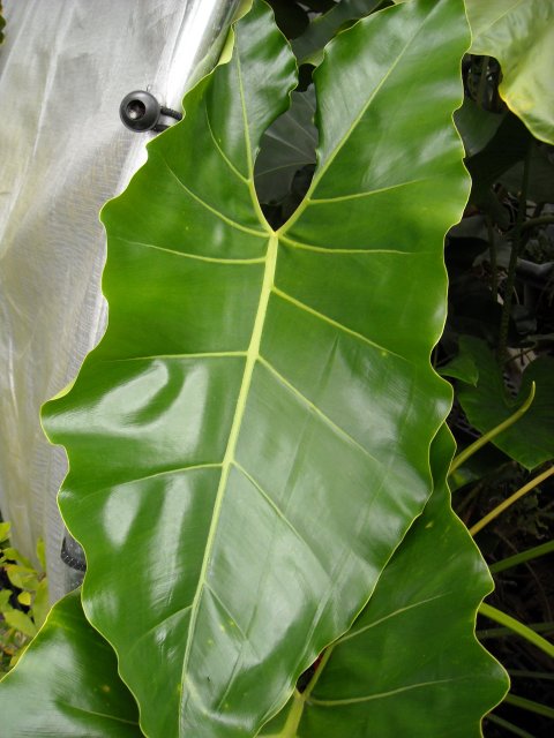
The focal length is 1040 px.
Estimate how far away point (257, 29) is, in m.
0.862
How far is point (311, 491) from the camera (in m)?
0.775
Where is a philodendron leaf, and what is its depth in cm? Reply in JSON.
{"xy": [409, 642], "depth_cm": 80.8}
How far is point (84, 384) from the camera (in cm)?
77.8
